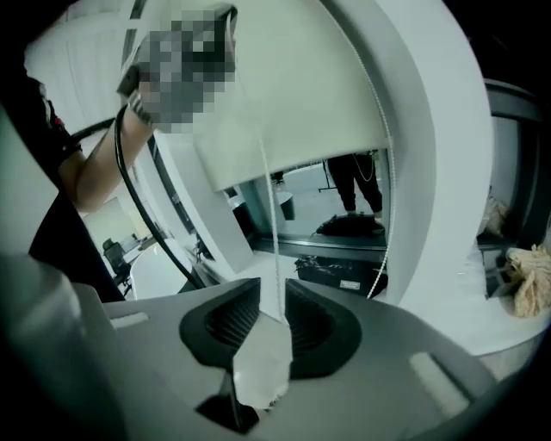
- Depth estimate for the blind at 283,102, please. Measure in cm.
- Approximately 26.0 cm.
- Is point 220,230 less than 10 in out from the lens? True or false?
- False.
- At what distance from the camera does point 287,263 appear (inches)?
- Point 287,263 sits about 26.3 in away.
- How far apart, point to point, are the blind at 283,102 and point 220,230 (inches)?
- Approximately 25.0 in.
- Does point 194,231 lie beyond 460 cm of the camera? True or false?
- False.
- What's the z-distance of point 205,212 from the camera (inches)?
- It's about 24.2 in away.
